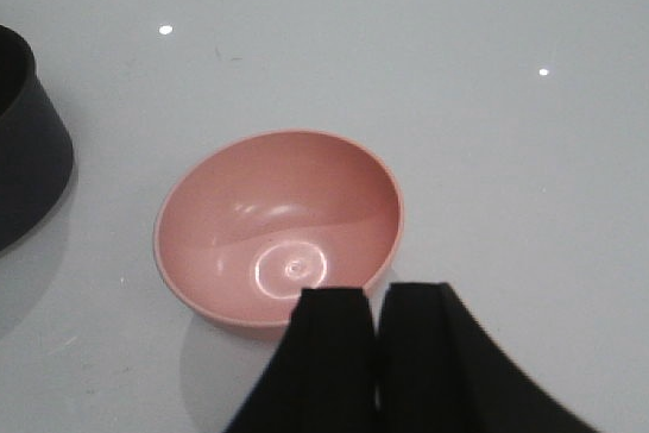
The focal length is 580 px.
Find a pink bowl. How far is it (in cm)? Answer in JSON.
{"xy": [277, 225], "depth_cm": 36.8}
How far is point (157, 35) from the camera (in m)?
0.553
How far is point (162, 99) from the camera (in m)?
0.486
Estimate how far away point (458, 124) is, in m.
0.451
